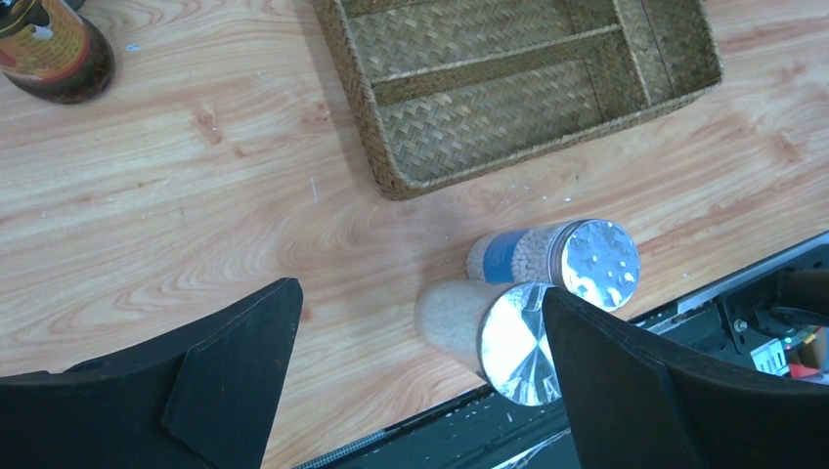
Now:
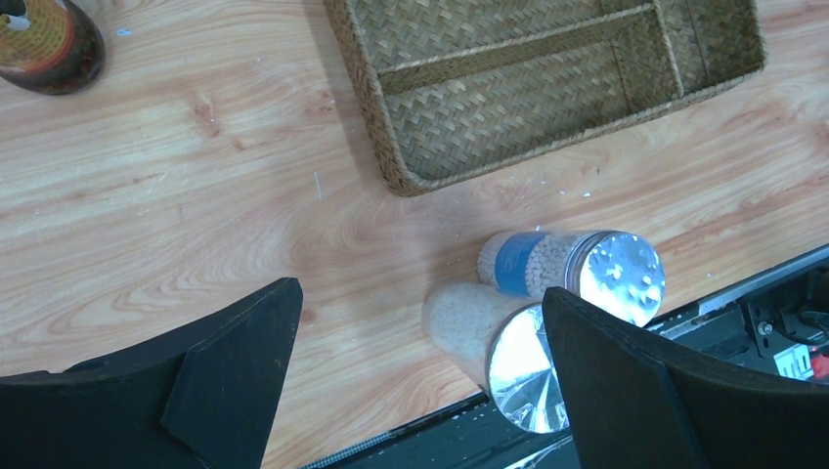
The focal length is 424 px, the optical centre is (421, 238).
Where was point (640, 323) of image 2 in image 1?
[619, 303]
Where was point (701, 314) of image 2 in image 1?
[680, 312]
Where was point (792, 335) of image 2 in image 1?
[766, 331]
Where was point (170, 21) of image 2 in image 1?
[176, 38]
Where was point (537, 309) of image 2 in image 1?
[520, 290]
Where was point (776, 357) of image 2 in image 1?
[753, 353]
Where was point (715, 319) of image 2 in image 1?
[693, 317]
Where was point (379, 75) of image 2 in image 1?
[373, 85]
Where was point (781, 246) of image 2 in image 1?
[750, 248]
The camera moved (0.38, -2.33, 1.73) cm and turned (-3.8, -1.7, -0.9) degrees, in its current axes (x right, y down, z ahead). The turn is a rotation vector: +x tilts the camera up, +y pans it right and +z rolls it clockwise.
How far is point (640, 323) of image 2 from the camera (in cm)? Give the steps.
Same point in image 1: (619, 303)
Lens distortion: small
With the camera's turn undone = (619, 303) rotated by (3.8, 1.7, 0.9) degrees = (632, 278)
Shift in y = 278 - 323 = -45 px
Pixels from centre = 278 - 238 = 40 px
Depth = (focal length × move down - pixels from centre × move ahead) / shift = (424 × (-2.33) - 40 × 1.73) / (-45) = (-987.92 - 69.2) / (-45) = -1057.12 / (-45) = 23.5 cm
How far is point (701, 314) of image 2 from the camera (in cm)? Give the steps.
Same point in image 1: (680, 312)
Lens distortion: small
With the camera's turn undone = (680, 312) rotated by (3.8, 1.7, 0.9) degrees = (694, 289)
Shift in y = 289 - 314 = -25 px
Pixels from centre = 289 - 238 = 51 px
Depth = (focal length × move down - pixels from centre × move ahead) / shift = (424 × (-2.33) - 51 × 1.73) / (-25) = (-987.92 - 88.23) / (-25) = -1076.15 / (-25) = 43.0 cm
